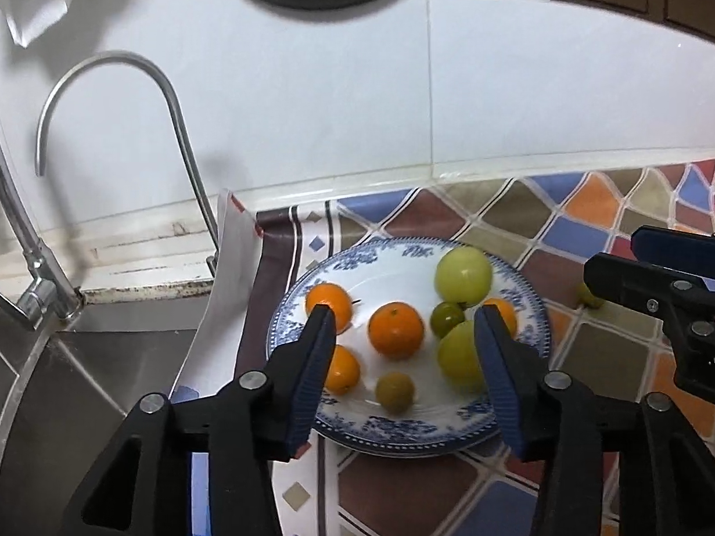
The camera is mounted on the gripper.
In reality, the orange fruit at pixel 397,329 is four centimetres wide.
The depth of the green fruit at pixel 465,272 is twenty-seven centimetres.
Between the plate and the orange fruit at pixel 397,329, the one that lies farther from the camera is the plate.
